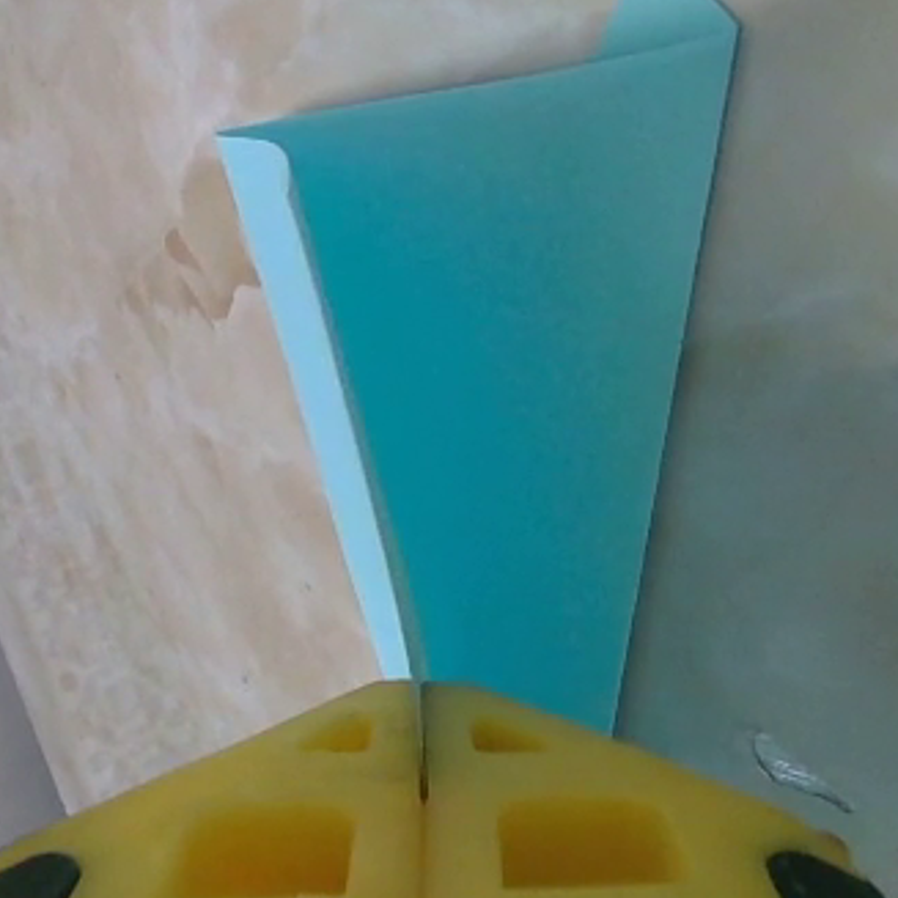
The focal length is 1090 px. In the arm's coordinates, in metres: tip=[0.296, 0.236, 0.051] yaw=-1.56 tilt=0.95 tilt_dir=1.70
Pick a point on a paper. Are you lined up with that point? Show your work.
Paper: at (473, 251)
Where the gripper would land if lowered straight down: (732, 545)
Error right in the picture ≈ -0.014 m
Error up in the picture ≈ 0.037 m
Picture right, in the arm's axes = (cos(yaw), sin(yaw)) = (cos(-1.56), sin(-1.56)) = (0.011, -1.000)
Picture up, in the arm's axes = (-sin(yaw), cos(yaw)) = (1.000, 0.011)
Move = error right × picture right + error up × picture up = -0.014 × (0.011, -1.000) + 0.037 × (1.000, 0.011) = (0.037, 0.014) m
Goal = tip + move = (0.296, 0.236) + (0.037, 0.014) = (0.333, 0.250) m
Distance to move = √(0.037² + 0.014²) = 0.040 m
Lined up (within 0.02 m)? 0.040 ≥ 0.02, so no
